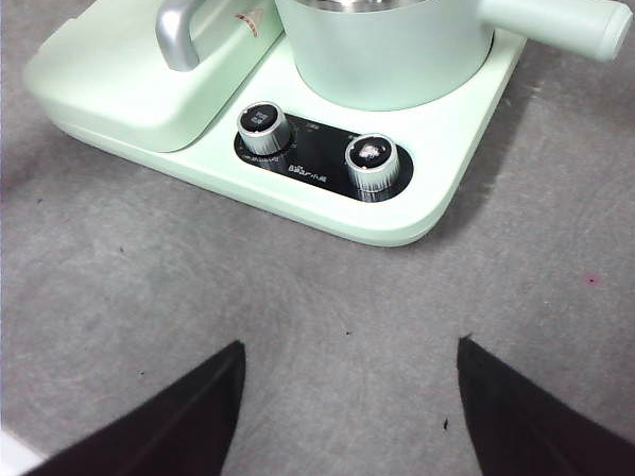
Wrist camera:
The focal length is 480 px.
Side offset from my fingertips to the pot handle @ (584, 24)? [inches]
Right 5.1 in
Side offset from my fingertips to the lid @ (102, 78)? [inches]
Left 7.1 in
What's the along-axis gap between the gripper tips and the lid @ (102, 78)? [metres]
0.271 m
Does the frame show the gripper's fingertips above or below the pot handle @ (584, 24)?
Below
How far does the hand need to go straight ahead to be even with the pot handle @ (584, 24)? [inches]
7.4 in
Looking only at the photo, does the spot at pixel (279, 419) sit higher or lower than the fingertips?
Lower
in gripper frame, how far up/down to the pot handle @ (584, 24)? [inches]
Up 3.4 in
